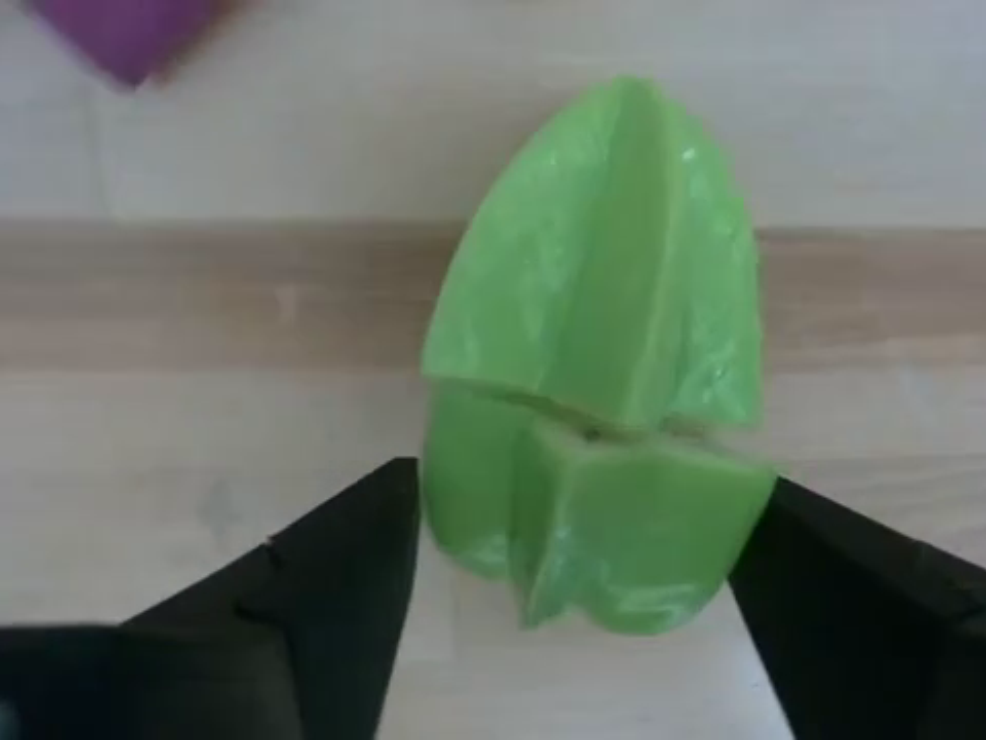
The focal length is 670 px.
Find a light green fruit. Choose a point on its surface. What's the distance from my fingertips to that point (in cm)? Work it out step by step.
Where the fingertips would meet: pixel (572, 492), depth ~ 11.0 cm
Light green fruit: pixel (598, 391), depth ~ 8.3 cm
Ahead = object depth - fingertip depth = 8.3 - 11.0 = -2.7 cm
Right of the fingertips ~ 0.1 cm
Down from the fingertips ~ -1.7 cm
Distance = sqrt(ahead**2 + right**2 + down**2) = sqrt((-2.7)**2 + 0.1**2 + (-1.7)**2) = 3.2 cm
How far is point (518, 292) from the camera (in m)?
0.088
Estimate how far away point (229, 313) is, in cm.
11.3
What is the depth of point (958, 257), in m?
0.122
